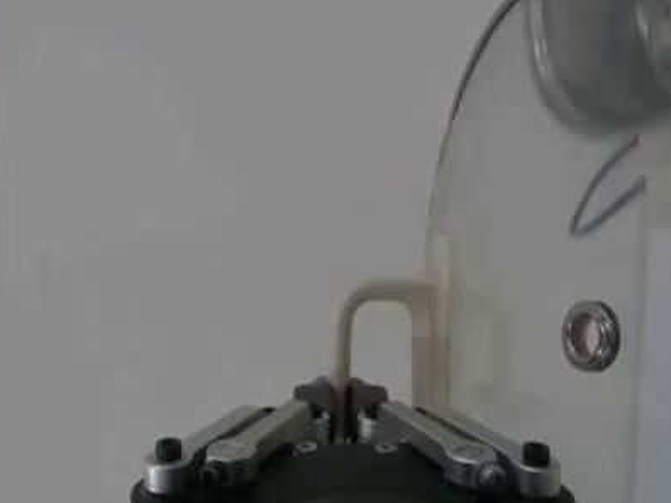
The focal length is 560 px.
Camera distance of point (65, 344) (inches)? Answer: 21.6
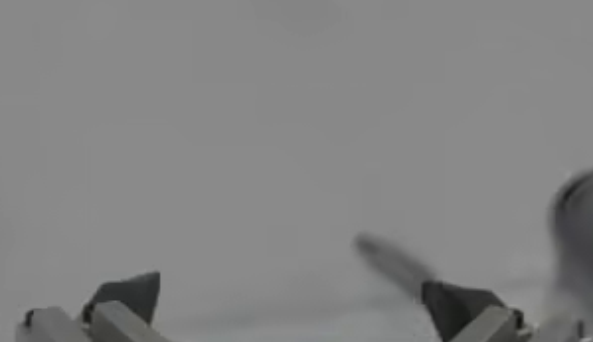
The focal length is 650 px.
Camera distance of point (169, 256) (inches)? Answer: 24.6
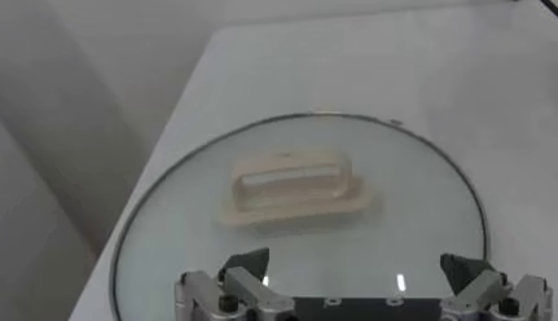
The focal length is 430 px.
Camera distance of point (141, 145) (inches)? Answer: 32.3
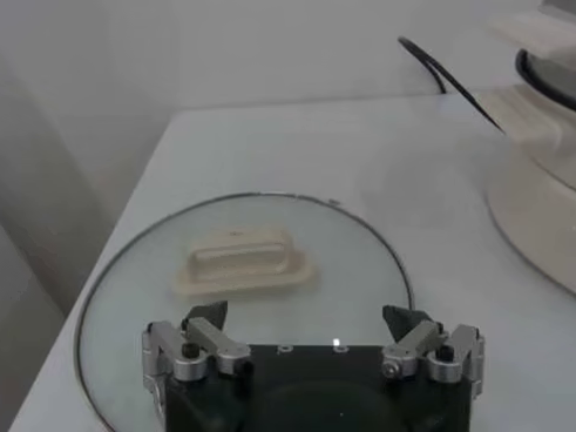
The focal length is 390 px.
Camera distance of point (356, 217) (inches)? Answer: 16.4
